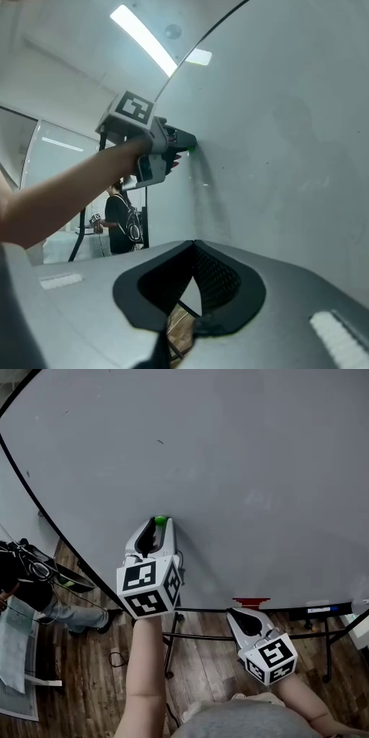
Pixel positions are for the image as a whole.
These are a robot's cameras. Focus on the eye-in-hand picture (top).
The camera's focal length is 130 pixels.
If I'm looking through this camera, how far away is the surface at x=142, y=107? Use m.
0.179 m
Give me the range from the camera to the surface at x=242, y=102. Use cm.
19.3 cm
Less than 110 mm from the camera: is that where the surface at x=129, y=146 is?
no
